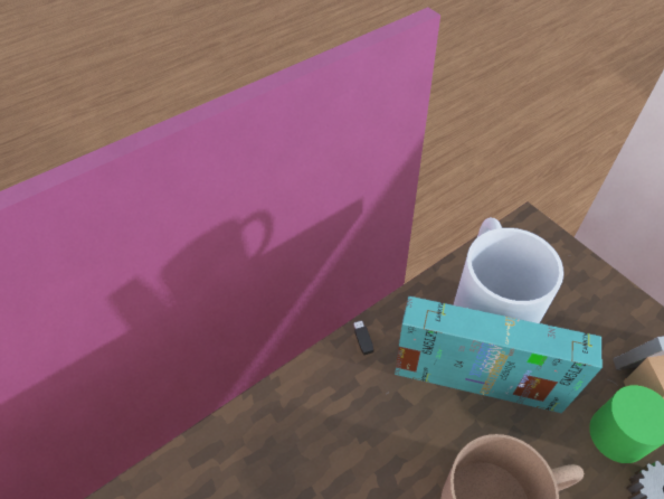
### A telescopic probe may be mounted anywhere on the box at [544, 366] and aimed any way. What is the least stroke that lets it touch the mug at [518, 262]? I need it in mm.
Around 7 mm.

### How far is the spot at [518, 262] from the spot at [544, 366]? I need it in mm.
Around 106 mm.

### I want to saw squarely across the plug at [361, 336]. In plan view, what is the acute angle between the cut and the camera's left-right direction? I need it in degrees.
Around 13 deg.

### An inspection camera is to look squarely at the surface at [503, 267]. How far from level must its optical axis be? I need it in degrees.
Around 0 deg.

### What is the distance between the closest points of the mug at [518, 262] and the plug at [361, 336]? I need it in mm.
Around 74 mm.

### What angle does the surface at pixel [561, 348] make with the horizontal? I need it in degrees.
Around 0 deg.

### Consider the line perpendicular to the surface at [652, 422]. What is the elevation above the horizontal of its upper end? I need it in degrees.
Around 90 deg.

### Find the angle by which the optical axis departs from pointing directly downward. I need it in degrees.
Around 38 deg.

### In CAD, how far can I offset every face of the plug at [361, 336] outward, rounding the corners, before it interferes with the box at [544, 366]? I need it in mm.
Around 23 mm.

